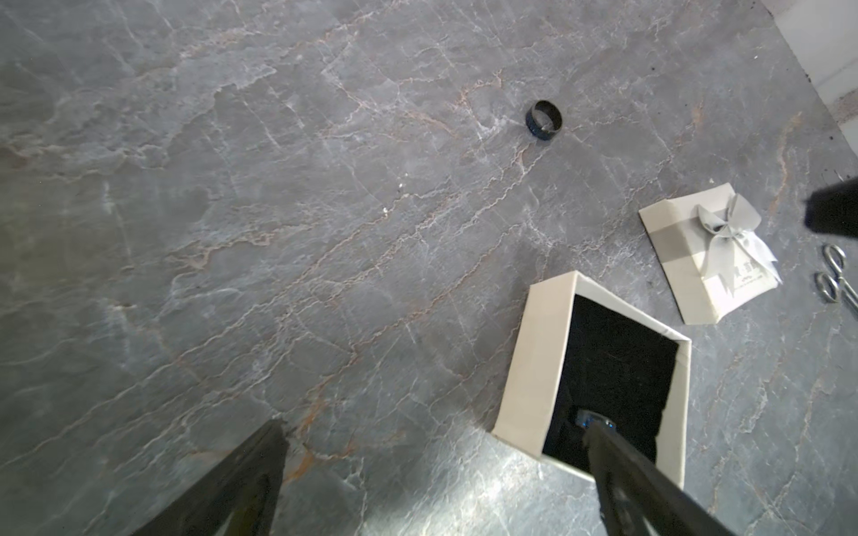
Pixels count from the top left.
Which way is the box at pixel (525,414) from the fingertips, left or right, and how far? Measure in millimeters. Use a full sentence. I need to move sideways to line up with the box at pixel (525,414), and the move is 36 millimeters right.
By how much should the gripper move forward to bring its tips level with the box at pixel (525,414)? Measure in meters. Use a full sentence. The forward offset of the box at pixel (525,414) from the gripper's fingertips along the tool axis is 0.020 meters.
